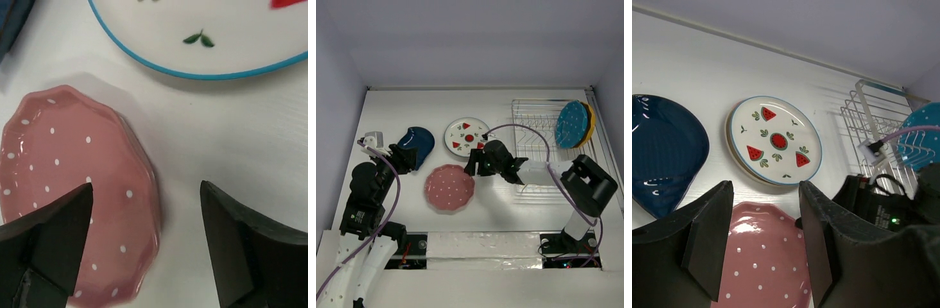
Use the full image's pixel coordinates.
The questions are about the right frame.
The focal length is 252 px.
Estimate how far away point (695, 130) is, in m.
0.418
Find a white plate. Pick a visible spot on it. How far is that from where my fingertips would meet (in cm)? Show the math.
Where the fingertips would meet: at (765, 184), depth ≈ 14.9 cm
White plate: at (774, 139), depth ≈ 50.6 cm
Ahead = object depth - fingertip depth = 50.6 - 14.9 = 35.7 cm
Right of the fingertips ≈ 0.5 cm
Down from the fingertips ≈ -5.1 cm
Distance = √(ahead² + right² + down²) = √(35.7² + 0.5² + (-5.1)²) = 36.1 cm
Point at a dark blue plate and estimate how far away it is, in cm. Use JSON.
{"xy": [652, 150], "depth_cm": 38.0}
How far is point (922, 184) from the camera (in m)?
0.287
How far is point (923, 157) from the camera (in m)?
0.644
